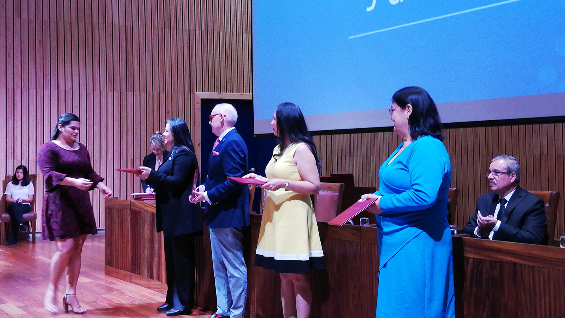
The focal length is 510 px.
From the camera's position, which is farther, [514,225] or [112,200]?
[112,200]

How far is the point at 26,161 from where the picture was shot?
739 centimetres

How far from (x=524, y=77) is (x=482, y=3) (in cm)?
59

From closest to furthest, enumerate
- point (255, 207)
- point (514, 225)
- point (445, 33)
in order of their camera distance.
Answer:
point (514, 225) → point (445, 33) → point (255, 207)

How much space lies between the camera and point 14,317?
11.0 feet

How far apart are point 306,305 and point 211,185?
36.1 inches

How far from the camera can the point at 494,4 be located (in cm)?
343

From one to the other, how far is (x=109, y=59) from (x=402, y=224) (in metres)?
6.94

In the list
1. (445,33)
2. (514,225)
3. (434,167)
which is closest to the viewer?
(434,167)

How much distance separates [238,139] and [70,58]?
222 inches

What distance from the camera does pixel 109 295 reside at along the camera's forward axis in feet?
13.0

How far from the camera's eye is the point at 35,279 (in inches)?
180

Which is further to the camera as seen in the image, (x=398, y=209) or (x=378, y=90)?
(x=378, y=90)

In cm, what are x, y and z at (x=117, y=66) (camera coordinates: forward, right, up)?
(788, -252, 141)

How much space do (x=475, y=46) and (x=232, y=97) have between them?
5.30m

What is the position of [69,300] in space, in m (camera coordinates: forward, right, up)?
(3.48, -1.44, -0.95)

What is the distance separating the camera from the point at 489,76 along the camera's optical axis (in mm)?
3504

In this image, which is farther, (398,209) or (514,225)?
(514,225)

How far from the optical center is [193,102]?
8.32 meters

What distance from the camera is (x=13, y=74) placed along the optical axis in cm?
736

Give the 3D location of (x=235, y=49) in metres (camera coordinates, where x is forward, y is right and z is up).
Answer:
(8.58, -0.79, 1.82)

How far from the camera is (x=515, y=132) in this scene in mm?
5832

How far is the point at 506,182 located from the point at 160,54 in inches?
258
